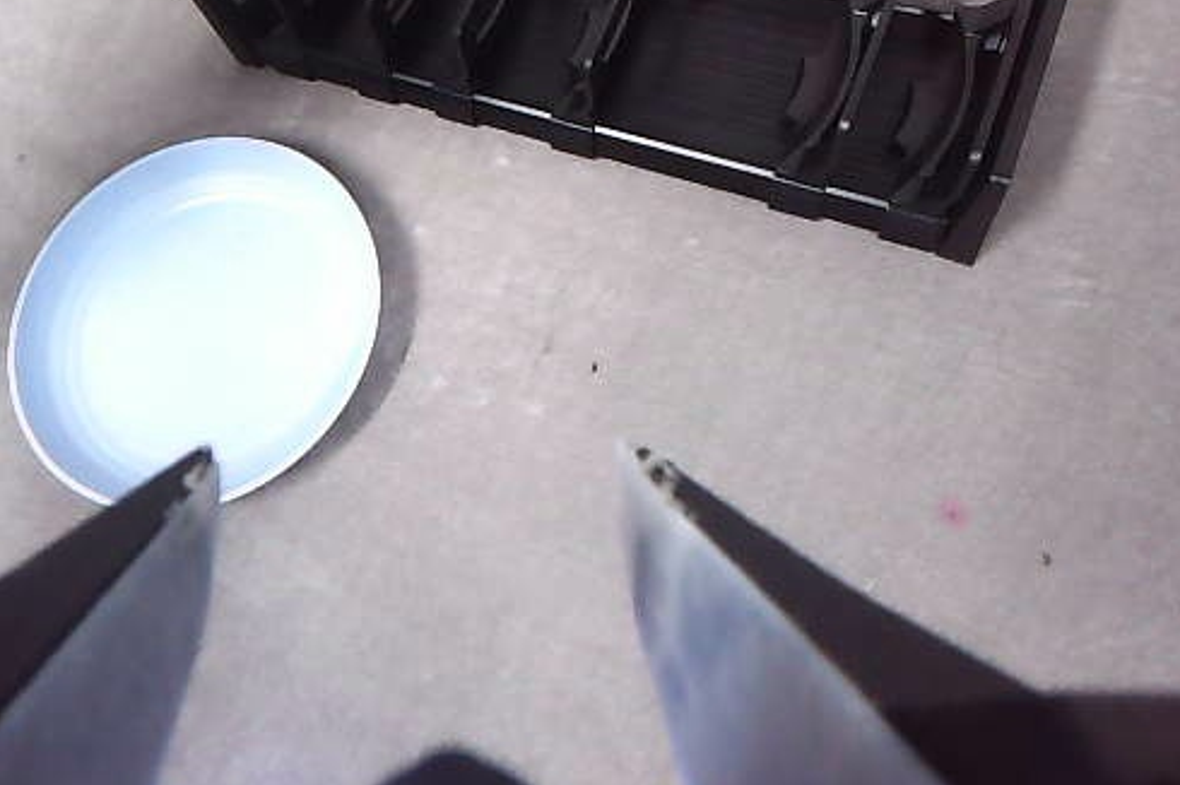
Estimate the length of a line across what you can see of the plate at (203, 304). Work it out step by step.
Actual span ≈ 18.9 cm
Opposite edges: (12, 323), (376, 315)
Apparent span = sqrt((376 - 12)^2 + (323 - 315)^2) = 364 px
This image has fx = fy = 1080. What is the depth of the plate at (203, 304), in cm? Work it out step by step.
Depth = focal length * actual span / apparent span = 1080 * 18.9 / 364 = 56.1 cm
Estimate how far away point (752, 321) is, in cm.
49.8
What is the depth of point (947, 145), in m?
0.474
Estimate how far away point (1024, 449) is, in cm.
45.0
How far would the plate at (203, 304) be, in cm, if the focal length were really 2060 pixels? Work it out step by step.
Depth = focal length * actual span / apparent span = 2060 * 18.9 / 364 = 107.0 cm
